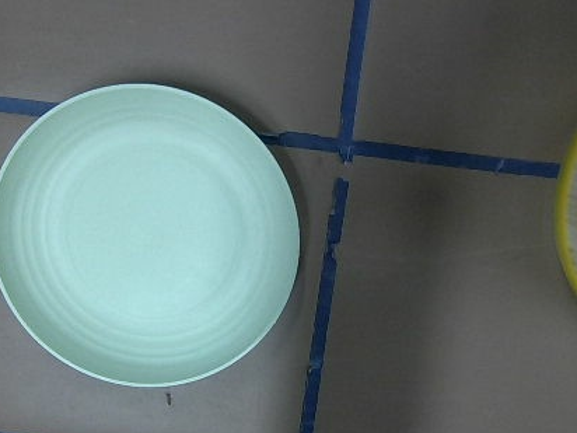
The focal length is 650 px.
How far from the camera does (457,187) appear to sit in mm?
449

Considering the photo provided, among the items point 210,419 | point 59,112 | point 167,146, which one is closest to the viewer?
point 59,112

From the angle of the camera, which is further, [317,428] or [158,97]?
[317,428]

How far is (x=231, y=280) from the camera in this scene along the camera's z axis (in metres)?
0.450

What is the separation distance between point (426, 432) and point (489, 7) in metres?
0.302

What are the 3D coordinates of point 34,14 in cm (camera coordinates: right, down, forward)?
(-16.3, -12.9, 42.7)

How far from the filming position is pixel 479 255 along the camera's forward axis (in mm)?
457

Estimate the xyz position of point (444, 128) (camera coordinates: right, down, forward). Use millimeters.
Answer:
(105, -59, 443)

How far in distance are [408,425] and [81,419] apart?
0.795 ft

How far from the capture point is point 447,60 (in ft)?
1.430

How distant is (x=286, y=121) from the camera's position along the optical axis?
440mm

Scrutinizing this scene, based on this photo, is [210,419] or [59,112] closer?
[59,112]

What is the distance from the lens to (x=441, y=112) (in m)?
0.441

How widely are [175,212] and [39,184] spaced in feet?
0.296

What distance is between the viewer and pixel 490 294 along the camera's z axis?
0.462 meters

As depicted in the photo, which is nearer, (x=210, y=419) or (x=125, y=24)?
(x=125, y=24)

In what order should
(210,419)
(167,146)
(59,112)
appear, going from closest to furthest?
(59,112) < (167,146) < (210,419)

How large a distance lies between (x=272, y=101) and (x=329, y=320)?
158 mm

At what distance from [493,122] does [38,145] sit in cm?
29.9

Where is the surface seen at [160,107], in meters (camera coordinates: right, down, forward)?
(-0.082, -0.070, 0.424)

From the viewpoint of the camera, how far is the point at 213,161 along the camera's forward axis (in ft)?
1.435

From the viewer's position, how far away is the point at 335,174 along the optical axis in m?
0.446

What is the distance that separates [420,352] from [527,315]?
0.081 meters
